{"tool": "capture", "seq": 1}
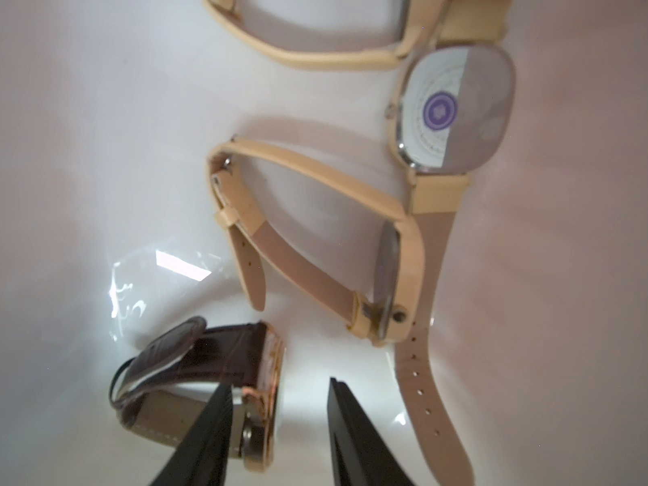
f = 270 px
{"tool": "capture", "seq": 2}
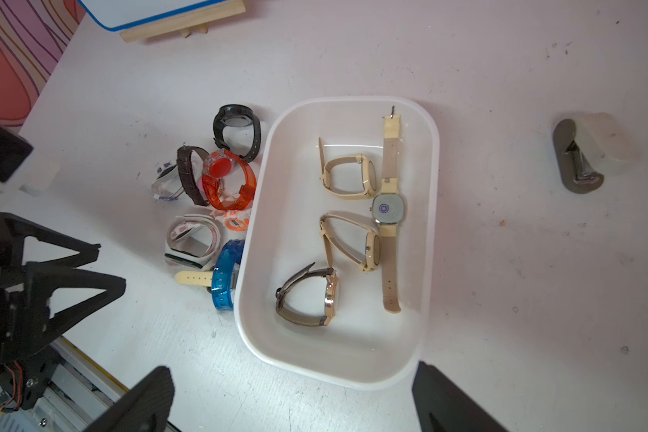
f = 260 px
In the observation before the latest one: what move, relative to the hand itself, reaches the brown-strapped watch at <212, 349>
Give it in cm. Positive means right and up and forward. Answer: (-2.5, +1.7, +0.4)
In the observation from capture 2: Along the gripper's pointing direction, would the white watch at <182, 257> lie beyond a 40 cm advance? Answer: No
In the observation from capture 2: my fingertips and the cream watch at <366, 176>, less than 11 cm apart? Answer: No
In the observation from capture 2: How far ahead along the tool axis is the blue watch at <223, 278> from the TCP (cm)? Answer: 14.8
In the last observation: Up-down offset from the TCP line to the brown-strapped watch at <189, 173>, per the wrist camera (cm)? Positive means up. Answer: +0.9
